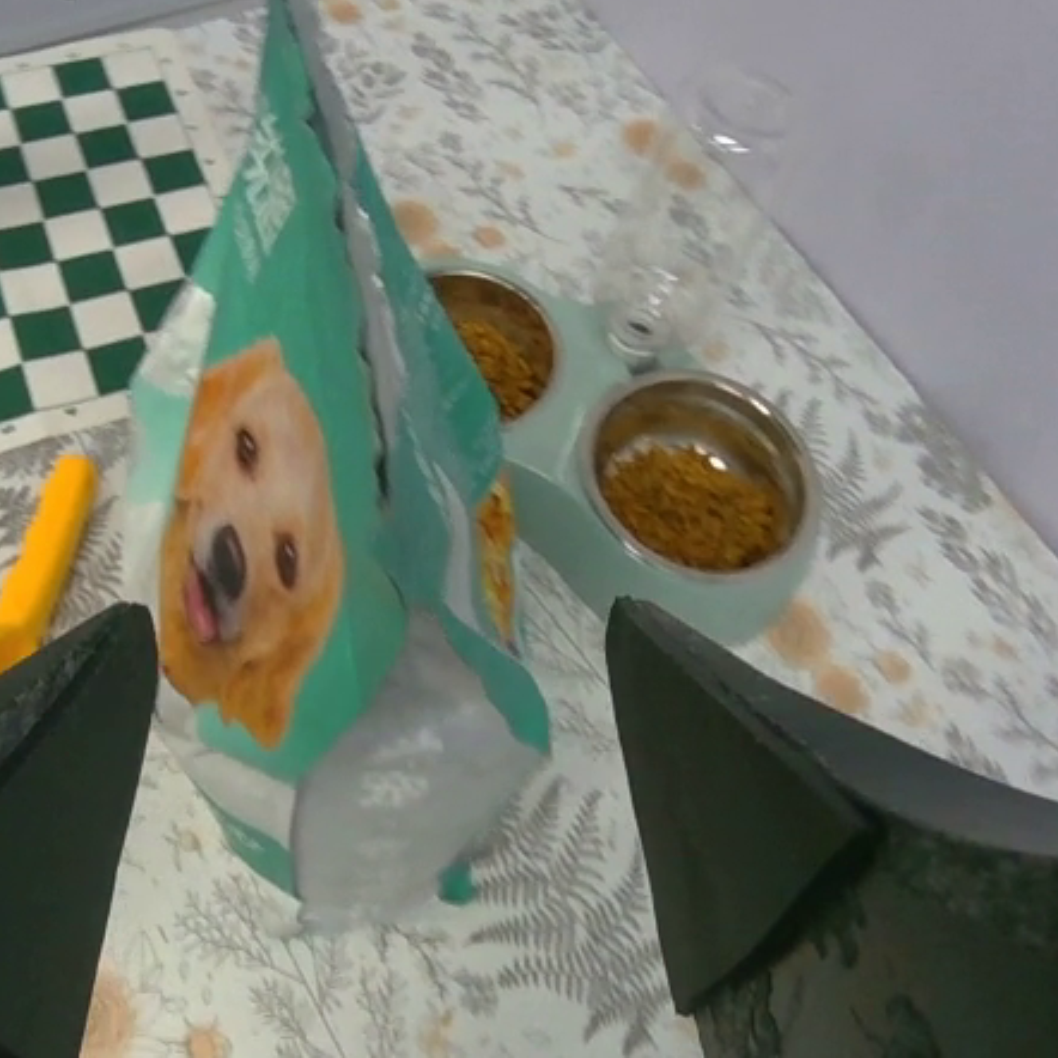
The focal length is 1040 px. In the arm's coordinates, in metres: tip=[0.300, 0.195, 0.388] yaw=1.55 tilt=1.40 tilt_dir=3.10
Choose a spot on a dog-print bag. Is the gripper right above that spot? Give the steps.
Dog-print bag: pixel (314, 496)
Going straight down, the gripper lands at: (321, 949)
Offset right in the image: about -0.010 m
Offset up in the image: about 0.072 m
Image right, in the arm's axes = (cos(yaw), sin(yaw)) = (cos(1.55), sin(1.55)) = (0.021, 1.000)
Image up, in the arm's axes = (-sin(yaw), cos(yaw)) = (-1.000, 0.021)
Move = offset right * image right + offset up * image up = -0.010 * (0.021, 1.000) + 0.072 * (-1.000, 0.021) = (-0.072, -0.008) m
New position = tip + move = (0.300, 0.195) + (-0.072, -0.008) = (0.228, 0.187) m
Distance to move = sqrt((-0.072)^2 + (-0.008)^2) = 0.072 m
Lined up (within 0.02 m)? 0.072 >= 0.02, so no
